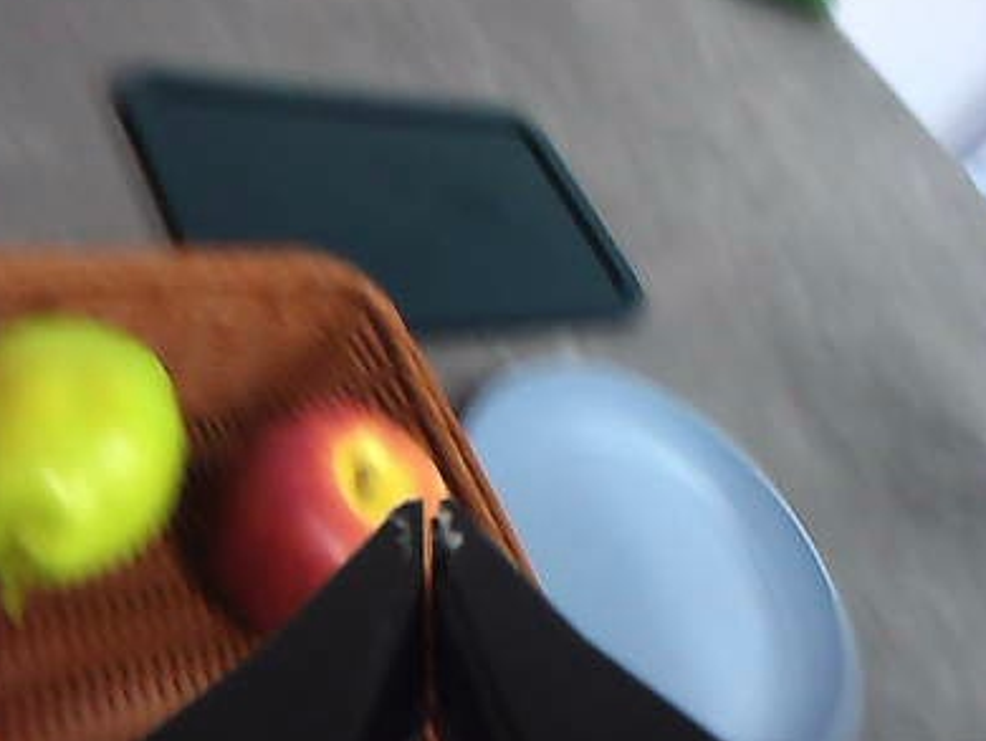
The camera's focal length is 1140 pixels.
Could you work out how far sideways the hand must move to line up with the brown wicker basket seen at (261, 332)?
A. 0.061 m to the right
B. 0.061 m to the left
Answer: B
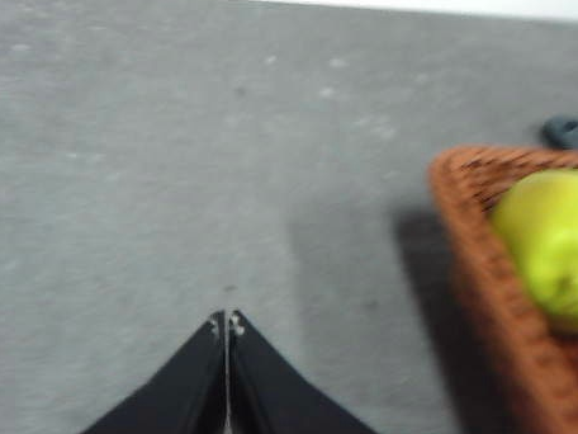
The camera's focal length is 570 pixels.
Could you work out how far sideways the hand must move to line up with the brown wicker basket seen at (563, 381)?
A. 0.106 m to the left
B. 0.106 m to the right
Answer: B
